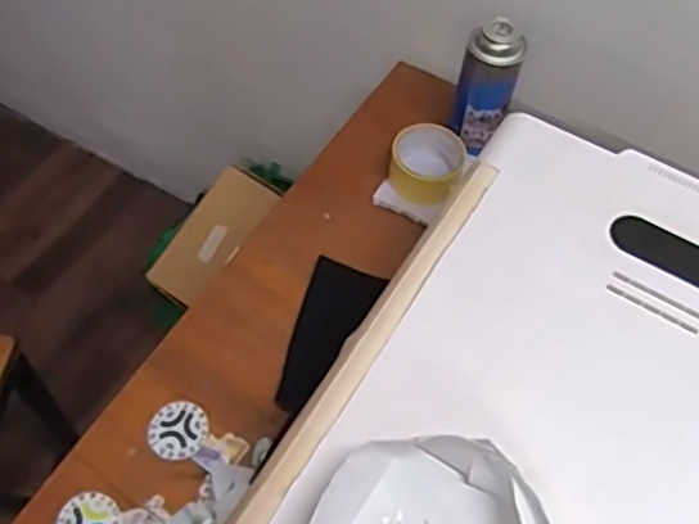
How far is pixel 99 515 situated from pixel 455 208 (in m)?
0.44

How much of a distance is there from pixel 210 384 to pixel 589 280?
389 millimetres

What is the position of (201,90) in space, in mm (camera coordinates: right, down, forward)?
(-416, -481, 2182)

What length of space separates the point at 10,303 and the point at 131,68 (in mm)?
750

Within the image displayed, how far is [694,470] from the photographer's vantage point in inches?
23.76

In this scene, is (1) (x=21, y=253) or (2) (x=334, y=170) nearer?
(2) (x=334, y=170)

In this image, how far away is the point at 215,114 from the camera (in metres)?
2.20

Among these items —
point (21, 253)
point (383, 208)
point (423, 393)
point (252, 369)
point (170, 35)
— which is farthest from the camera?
point (170, 35)

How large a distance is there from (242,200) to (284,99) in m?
0.82

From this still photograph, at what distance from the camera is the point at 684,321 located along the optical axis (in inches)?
26.41

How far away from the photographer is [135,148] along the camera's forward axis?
2.23m

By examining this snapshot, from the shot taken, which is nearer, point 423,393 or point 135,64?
point 423,393

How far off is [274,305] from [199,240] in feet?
1.93

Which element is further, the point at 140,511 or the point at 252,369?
the point at 252,369

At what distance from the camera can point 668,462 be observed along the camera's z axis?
1.989 ft

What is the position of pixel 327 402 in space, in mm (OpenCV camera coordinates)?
(-18, 113, 627)

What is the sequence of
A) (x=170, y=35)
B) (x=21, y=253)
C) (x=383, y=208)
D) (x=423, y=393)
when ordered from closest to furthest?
(x=423, y=393), (x=383, y=208), (x=21, y=253), (x=170, y=35)

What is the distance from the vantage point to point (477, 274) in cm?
68.6

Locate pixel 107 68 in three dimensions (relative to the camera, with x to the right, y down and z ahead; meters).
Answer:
(-0.671, -0.536, 2.154)

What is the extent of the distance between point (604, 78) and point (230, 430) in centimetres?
63.3

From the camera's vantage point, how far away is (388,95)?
103.0 centimetres

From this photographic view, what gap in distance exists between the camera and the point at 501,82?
2.965 feet

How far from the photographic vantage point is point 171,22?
2090 mm
